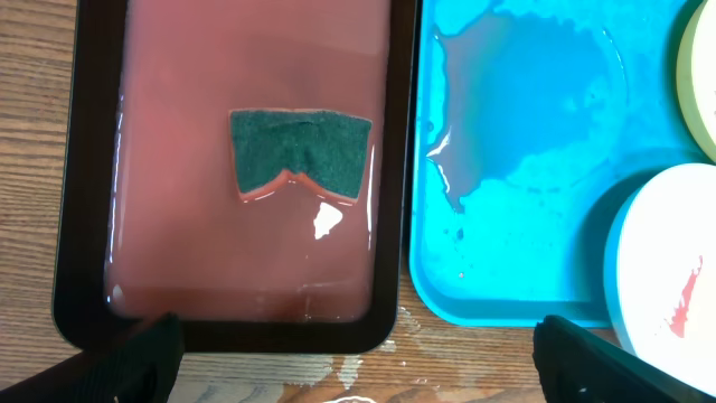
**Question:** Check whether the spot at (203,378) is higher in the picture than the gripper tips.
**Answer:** No.

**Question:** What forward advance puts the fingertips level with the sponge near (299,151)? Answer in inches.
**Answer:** 5.7in.

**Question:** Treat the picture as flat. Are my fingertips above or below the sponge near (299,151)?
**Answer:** The fingertips appear below the sponge near (299,151) in the picture.

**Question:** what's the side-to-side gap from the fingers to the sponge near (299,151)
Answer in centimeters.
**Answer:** From here, 3.7cm to the left.

